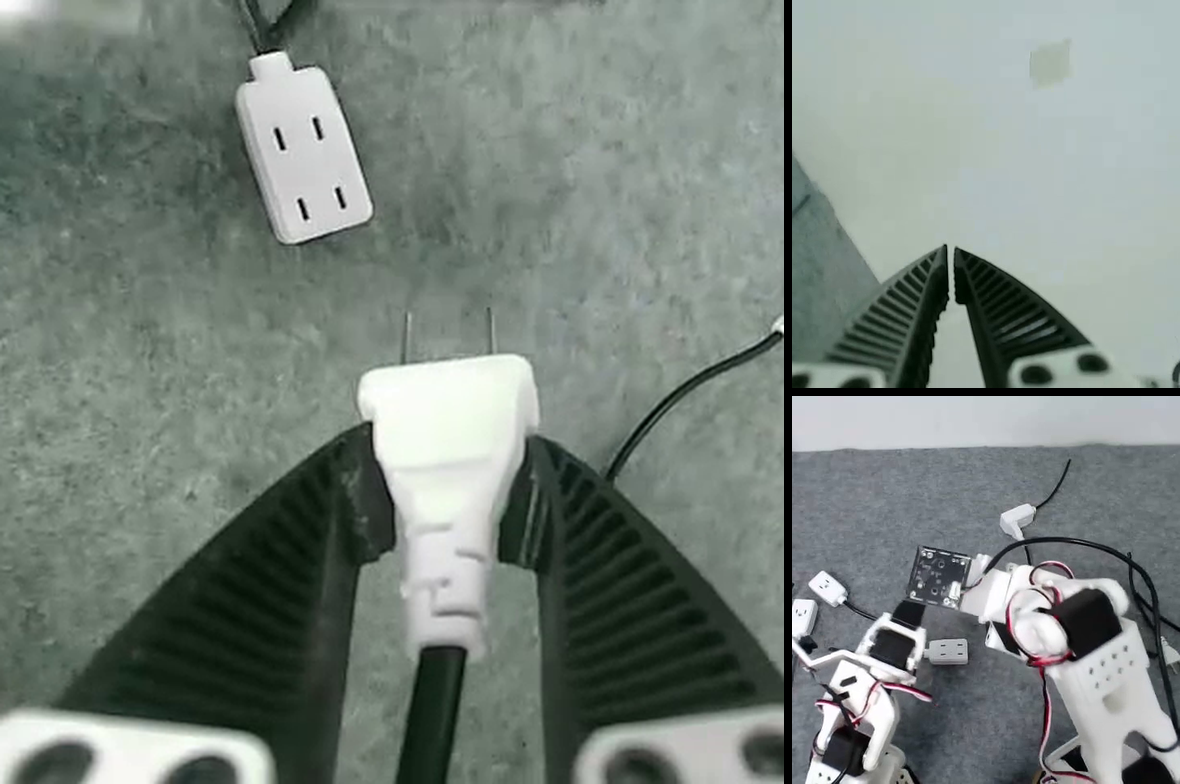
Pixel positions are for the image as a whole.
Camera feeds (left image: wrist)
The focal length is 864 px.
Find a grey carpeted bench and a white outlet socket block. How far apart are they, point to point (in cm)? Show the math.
Grey carpeted bench: pixel (90, 362), depth ≈ 26.4 cm
White outlet socket block: pixel (304, 154), depth ≈ 26.4 cm
Gap in the image plane ≈ 9.0 cm
Depth gap = 26.4 - 26.4 = 0.0 cm
Straight-line distance = sqrt(gap in the image plane^2 + depth gap^2) = sqrt(9.0^2 + 0.0^2) = 9.0 cm
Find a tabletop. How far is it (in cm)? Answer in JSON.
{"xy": [742, 93], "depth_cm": 33.6}
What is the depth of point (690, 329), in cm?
33.5
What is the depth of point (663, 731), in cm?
7.7
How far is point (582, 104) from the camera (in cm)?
31.3
